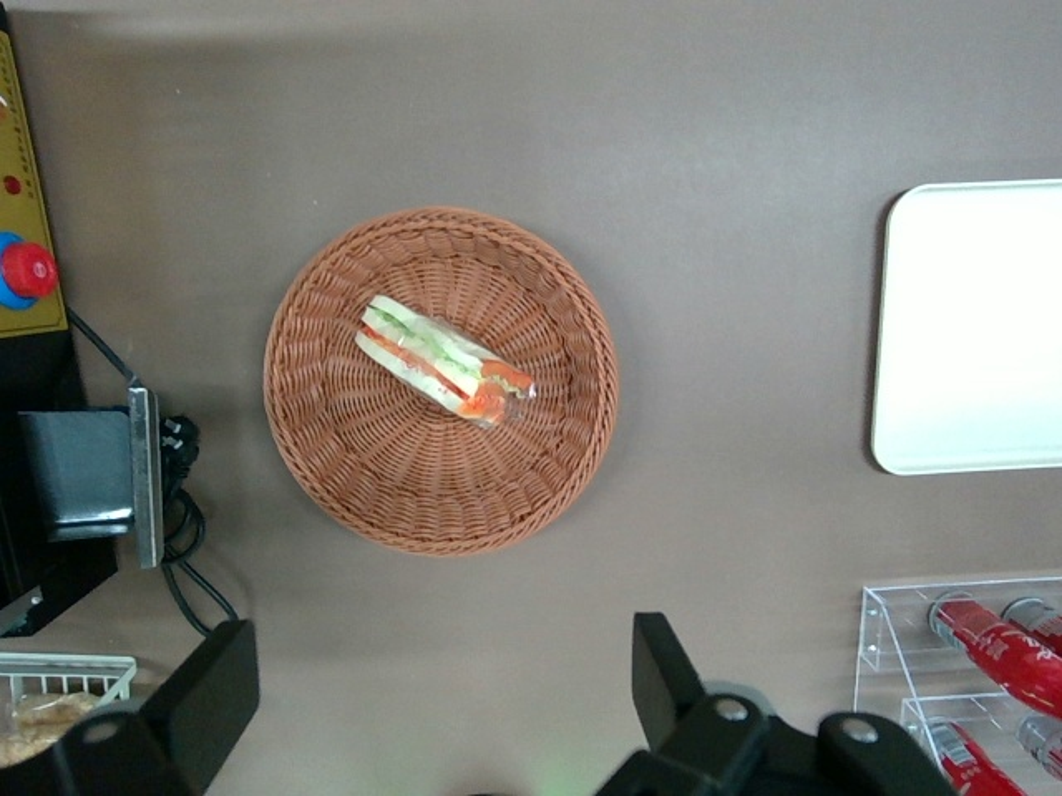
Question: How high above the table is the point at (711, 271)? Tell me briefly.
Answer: It's 0 millimeters up.

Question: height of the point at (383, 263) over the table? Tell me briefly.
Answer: It's 32 millimeters up.

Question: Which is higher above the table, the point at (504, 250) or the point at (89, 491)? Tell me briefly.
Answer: It's the point at (89, 491).

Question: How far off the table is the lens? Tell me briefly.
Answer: It's 586 millimeters up.

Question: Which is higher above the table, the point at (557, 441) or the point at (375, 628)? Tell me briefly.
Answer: It's the point at (557, 441).

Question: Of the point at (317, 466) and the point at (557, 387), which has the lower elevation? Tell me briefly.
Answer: The point at (557, 387) is lower.

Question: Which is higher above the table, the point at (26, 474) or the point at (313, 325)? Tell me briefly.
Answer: It's the point at (26, 474).

